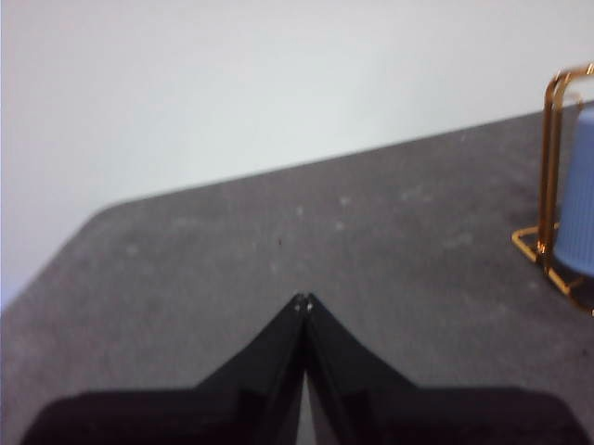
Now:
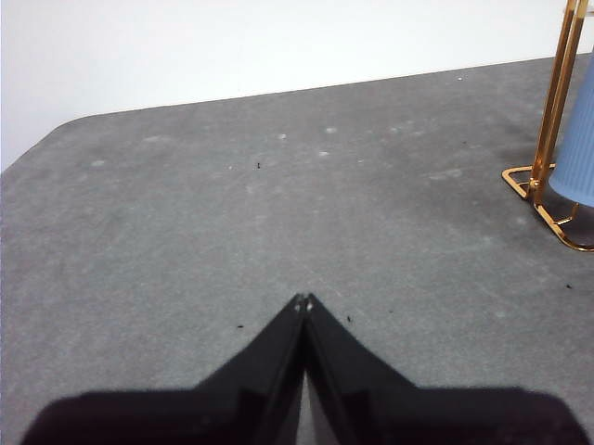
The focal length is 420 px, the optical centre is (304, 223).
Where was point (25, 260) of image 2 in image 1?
[72, 353]
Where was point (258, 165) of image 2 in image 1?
[279, 242]
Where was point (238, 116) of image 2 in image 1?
[257, 192]
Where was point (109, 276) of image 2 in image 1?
[150, 366]
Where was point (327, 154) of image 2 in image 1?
[343, 226]
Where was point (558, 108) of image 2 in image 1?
[553, 181]
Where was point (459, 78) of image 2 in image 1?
[462, 138]
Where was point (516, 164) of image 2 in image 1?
[524, 226]
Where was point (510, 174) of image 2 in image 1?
[519, 238]
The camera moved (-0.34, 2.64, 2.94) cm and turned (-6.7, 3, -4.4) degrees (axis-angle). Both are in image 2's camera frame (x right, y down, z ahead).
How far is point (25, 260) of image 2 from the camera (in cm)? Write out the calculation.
In image 1: (72, 353)
Lens distortion: small
Without the rotation = (72, 353) rotated by (6.7, -3, 4.4) degrees = (42, 285)
Shift in y = 285 − 260 = 25 px
Pixels from centre = 285 − 223 = 62 px
Depth = (focal length × move down − pixels from centre × move ahead) ÷ shift = (420 × 2.64 − 62 × 2.94) ÷ 25 = (1108.8 − 182.28) ÷ 25 = 926.52 ÷ 25 = 37.1 cm
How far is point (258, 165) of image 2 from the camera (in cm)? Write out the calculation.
In image 1: (279, 242)
Lens distortion: small
Without the rotation = (279, 242) rotated by (6.7, -3, 4.4) degrees = (257, 190)
Shift in y = 190 − 165 = 25 px
Pixels from centre = 190 − 223 = -33 px
Depth = (focal length × move down − pixels from centre × move ahead) ÷ shift = (420 × 2.64 − (-33) × 2.94) ÷ 25 = (1108.8 − (-97.02)) ÷ 25 = 1205.82 ÷ 25 = 48.2 cm
